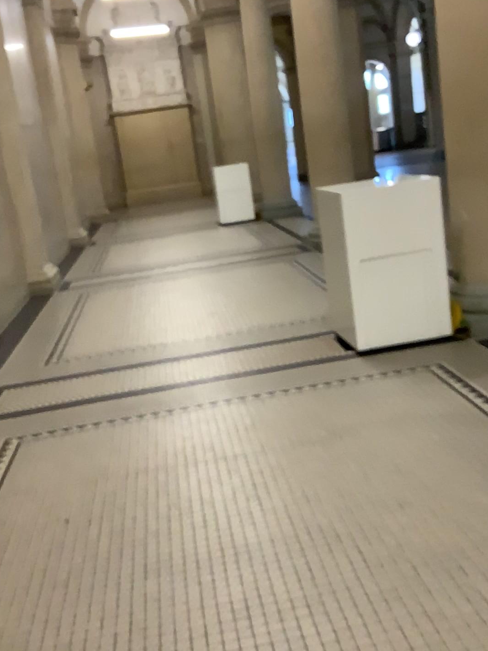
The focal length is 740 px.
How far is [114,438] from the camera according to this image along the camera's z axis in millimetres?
3723

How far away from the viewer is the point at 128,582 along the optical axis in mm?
2467

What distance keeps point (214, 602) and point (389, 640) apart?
1.81 ft

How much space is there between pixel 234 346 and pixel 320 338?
1.87ft

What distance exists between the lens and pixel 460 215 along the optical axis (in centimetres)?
458

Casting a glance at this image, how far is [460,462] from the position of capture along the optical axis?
2.97 metres

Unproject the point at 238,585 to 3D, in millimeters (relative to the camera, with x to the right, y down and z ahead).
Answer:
(-19, 820, 2367)

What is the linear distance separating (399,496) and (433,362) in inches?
61.6

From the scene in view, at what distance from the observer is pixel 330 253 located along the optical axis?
4.55m

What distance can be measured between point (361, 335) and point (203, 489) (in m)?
1.79

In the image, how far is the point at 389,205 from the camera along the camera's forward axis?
170 inches

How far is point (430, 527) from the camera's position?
2.53 meters

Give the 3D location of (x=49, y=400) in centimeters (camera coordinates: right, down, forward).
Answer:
(-116, 45, 442)

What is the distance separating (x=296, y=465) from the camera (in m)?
3.14

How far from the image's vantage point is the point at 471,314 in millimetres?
4684

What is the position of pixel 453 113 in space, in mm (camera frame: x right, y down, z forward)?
(1253, -1269, 4385)

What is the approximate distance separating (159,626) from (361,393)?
1.95 m
